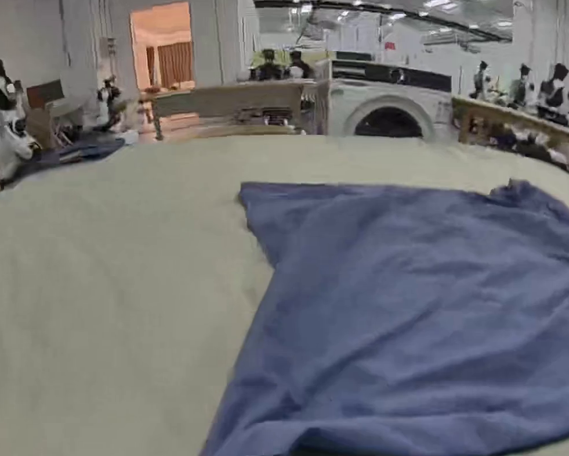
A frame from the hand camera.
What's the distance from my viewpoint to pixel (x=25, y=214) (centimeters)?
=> Around 52.8 cm
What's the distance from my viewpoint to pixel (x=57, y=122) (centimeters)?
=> Around 360.3 cm
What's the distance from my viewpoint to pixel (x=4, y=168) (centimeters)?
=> Around 267.7 cm
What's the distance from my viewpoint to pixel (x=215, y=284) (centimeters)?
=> Around 30.5 cm
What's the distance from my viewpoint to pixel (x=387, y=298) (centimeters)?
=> Around 28.5 cm
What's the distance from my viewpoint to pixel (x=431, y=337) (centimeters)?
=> Around 23.5 cm
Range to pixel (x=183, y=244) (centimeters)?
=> Around 37.7 cm
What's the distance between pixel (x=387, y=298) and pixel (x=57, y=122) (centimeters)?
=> Around 474.4 cm
